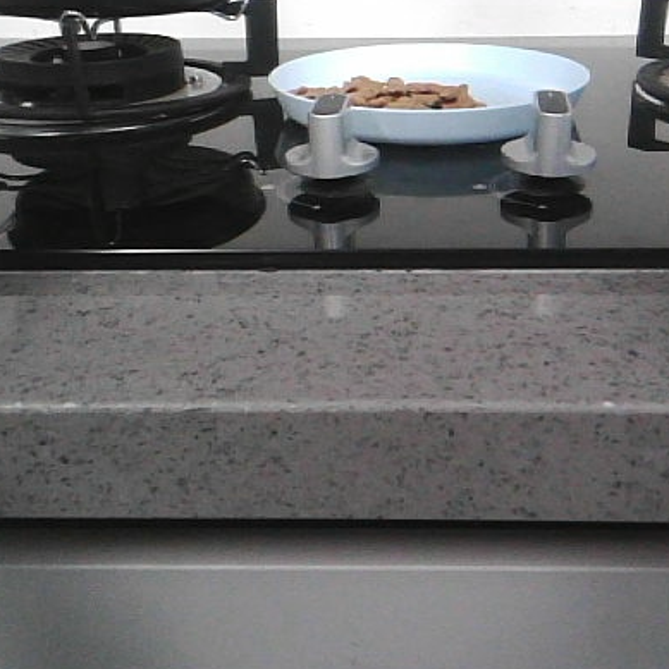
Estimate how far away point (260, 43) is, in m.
0.544
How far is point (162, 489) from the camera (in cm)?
24.7
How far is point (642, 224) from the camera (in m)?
0.847
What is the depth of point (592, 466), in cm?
24.0
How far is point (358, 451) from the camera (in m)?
0.240
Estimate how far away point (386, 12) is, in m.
0.782
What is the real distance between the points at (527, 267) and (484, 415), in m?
0.090
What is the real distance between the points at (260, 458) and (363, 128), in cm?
21.7
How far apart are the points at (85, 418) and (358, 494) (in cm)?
8.0
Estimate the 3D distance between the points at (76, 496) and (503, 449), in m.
0.125
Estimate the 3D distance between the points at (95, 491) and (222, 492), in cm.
3.8
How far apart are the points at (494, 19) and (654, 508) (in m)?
0.612
